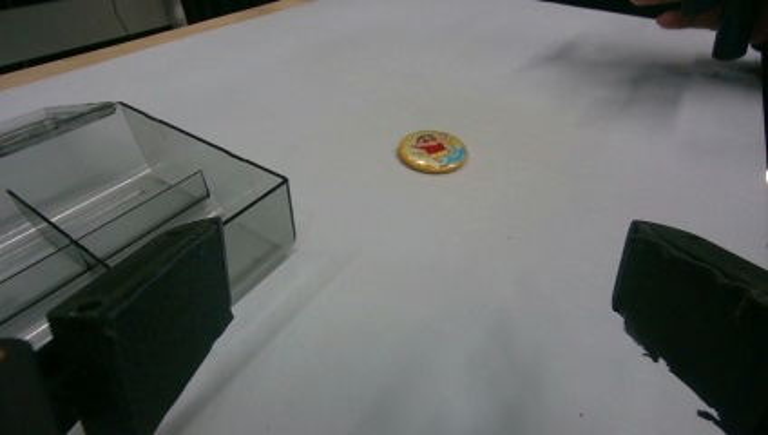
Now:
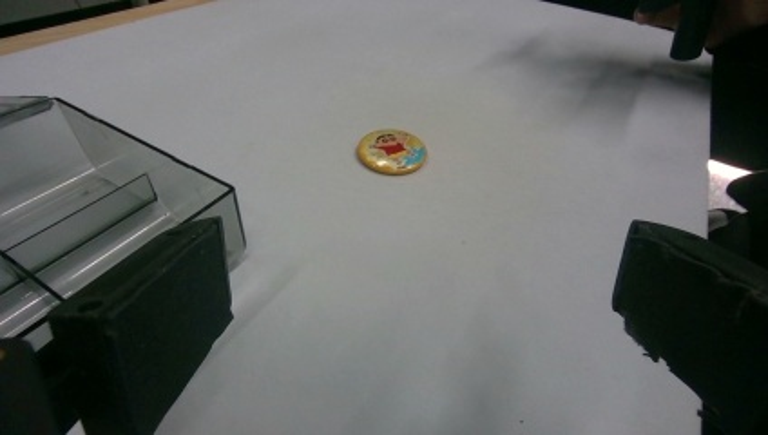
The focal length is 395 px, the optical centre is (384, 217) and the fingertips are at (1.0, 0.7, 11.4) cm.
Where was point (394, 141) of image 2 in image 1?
[434, 141]
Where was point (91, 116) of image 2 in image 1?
[152, 117]
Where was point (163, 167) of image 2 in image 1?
[219, 163]
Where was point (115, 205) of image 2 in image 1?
[167, 203]
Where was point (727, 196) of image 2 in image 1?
out of view
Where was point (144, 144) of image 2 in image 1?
[201, 141]
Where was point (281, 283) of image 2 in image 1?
[327, 277]
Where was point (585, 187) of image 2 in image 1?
[632, 184]
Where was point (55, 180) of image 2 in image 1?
[113, 181]
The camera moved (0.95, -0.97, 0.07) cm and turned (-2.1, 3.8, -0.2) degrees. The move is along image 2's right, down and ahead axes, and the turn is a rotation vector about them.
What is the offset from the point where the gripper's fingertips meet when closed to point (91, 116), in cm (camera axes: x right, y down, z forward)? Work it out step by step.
Same point in image 1: (152, 117)
Lens distortion: small
With the camera's turn undone = (152, 117) rotated by (2.1, -3.8, 0.2) degrees = (113, 96)
Parallax in x = 113 − 91 = 22 px
Pixels from centre = 113 − 384 = -271 px
Depth = (focal length × move right − pixels from centre × move ahead) / parallax = (395 × 0.95 − (-271) × 0.07) / 22 = (375.25 − (-18.97)) / 22 = 394.22 / 22 = 17.9 cm
Right of the camera = (x − centre x) × depth / focal length = (91 − 384) × 17.9 / 395 = -13.3 cm
Down from the camera = (y − centre y) × depth / focal length = (116 − 217) × 17.9 / 395 = -4.6 cm
From the fingertips = (right, down, depth) − fingertips = (-13.3, -4.6, 17.9) − (1.0, 0.7, 11.4) = (-14.3, -5.3, 6.5) cm
Between the fingers? no
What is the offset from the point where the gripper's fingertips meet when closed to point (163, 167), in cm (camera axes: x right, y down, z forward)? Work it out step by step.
Same point in image 1: (219, 163)
Lens distortion: small
With the camera's turn undone = (219, 163) rotated by (2.1, -3.8, 0.2) degrees = (186, 146)
Parallax in x = 186 − 163 = 23 px
Pixels from centre = 186 − 384 = -198 px
Depth = (focal length × move right − pixels from centre × move ahead) / parallax = (395 × 0.95 − (-198) × 0.07) / 23 = (375.25 − (-13.86)) / 23 = 389.11 / 23 = 16.9 cm
Right of the camera = (x − centre x) × depth / focal length = (163 − 384) × 16.9 / 395 = -9.5 cm
Down from the camera = (y − centre y) × depth / focal length = (167 − 217) × 16.9 / 395 = -2.1 cm
From the fingertips = (right, down, depth) − fingertips = (-9.5, -2.1, 16.9) − (1.0, 0.7, 11.4) = (-10.5, -2.8, 5.5) cm
Between the fingers? no
